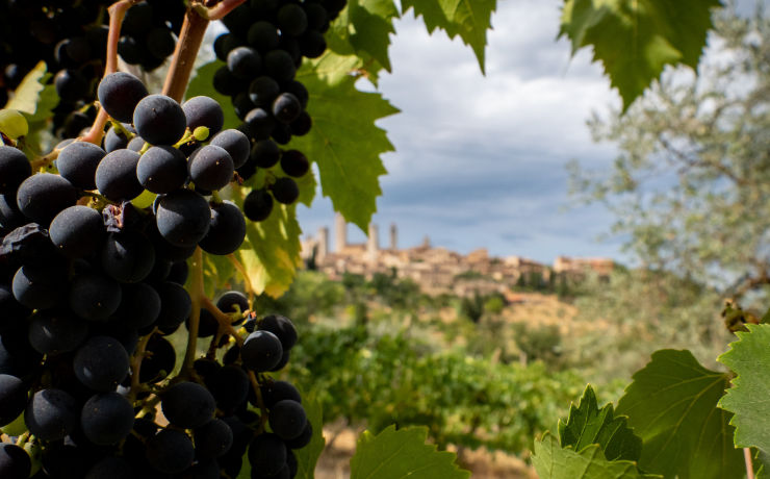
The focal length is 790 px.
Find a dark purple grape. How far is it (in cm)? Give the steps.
Location: (45, 197)
Edge pixels: (17, 203), (76, 190)
Size in pixels = √((76 − 17)² + (203 − 190)²) = 60 px
Actual size ≈ 1.6 cm
Distance from the camera = focal length × actual size ÷ size in pixels = 790 × 1.6 ÷ 60 = 21.1 cm
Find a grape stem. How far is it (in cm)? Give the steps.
Location: (196, 312)
Edge pixels: (187, 376), (200, 248)
Size in pixels = √((200 − 187)² + (376 − 248)²) = 129 px
Actual size ≈ 4.0 cm
Distance from the camera = focal length × actual size ÷ size in pixels = 790 × 4.0 ÷ 129 = 24.5 cm
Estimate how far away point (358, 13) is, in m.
0.310
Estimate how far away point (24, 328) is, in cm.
21.2
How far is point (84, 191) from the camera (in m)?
0.217
